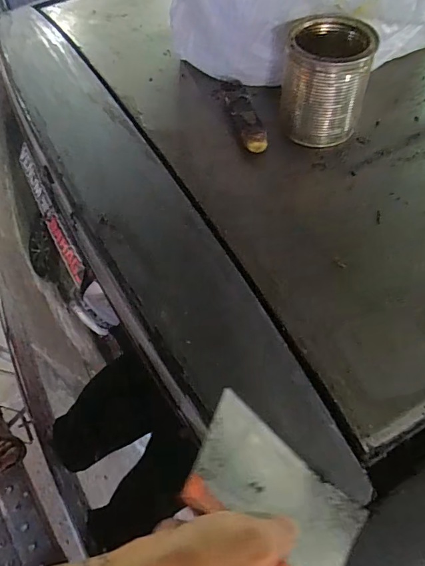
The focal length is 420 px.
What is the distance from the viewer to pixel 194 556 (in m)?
0.24

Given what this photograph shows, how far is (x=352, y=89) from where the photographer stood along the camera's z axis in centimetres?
47.1

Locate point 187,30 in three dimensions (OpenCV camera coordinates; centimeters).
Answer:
(-3.7, -37.0, 61.9)

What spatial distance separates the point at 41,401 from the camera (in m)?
1.34

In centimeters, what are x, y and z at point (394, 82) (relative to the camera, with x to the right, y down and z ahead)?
(25.4, -28.0, 59.1)

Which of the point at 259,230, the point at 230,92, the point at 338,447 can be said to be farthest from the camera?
the point at 230,92

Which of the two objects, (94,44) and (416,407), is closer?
(416,407)

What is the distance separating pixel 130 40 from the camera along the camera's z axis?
0.73 meters

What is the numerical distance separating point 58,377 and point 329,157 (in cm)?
113.4

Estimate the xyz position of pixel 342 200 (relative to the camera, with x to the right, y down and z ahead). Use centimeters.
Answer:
(15.1, -9.6, 49.1)

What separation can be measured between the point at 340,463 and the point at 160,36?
0.69m

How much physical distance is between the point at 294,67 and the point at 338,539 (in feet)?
1.49

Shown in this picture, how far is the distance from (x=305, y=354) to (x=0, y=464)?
1.00 m

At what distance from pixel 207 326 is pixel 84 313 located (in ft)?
3.22

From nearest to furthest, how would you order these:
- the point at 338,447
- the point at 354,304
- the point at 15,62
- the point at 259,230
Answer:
the point at 338,447, the point at 354,304, the point at 259,230, the point at 15,62

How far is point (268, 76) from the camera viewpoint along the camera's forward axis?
0.57 m

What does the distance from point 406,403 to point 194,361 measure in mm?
196

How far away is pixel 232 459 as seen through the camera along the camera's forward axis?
318 mm

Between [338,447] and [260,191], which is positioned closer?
[338,447]

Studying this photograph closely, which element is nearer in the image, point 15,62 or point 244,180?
point 244,180

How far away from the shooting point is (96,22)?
79.2 cm

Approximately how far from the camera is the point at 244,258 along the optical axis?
0.46m

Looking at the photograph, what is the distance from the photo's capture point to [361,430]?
14.54 inches
